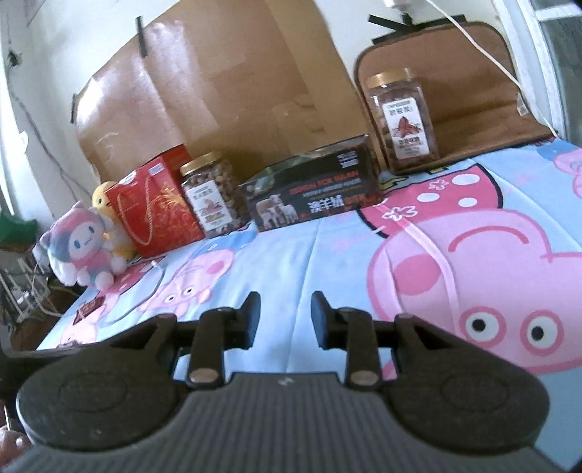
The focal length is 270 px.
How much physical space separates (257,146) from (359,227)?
34.9 centimetres

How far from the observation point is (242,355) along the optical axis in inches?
7.97

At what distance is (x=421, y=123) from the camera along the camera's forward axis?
36.6 centimetres

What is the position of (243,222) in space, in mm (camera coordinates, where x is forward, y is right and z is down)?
(515, -78, -22)

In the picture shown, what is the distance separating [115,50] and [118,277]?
1.964 ft

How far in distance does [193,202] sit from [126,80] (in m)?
0.413

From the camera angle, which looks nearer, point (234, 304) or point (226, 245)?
point (234, 304)

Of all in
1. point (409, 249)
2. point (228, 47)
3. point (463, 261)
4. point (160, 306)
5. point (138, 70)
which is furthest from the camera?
point (138, 70)

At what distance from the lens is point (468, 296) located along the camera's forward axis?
0.155m

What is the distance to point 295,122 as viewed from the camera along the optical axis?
1.728 ft

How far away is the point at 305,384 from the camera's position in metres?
0.054

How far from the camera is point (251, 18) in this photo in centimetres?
42.1

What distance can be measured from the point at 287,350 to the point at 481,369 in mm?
158

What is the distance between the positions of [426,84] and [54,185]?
106.1 centimetres

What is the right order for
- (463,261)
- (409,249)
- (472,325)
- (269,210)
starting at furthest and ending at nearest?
(269,210) > (409,249) > (463,261) > (472,325)

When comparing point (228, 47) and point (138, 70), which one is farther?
point (138, 70)

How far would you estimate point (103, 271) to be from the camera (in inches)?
20.33

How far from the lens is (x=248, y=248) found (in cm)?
39.0

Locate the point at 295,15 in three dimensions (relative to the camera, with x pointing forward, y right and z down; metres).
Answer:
(0.407, 0.022, -0.434)

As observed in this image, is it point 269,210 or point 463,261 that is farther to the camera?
point 269,210

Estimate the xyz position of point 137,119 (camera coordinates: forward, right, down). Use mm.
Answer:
(577, -377, -294)

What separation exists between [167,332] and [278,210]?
0.335 m

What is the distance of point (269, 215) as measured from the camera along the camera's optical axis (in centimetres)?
41.2
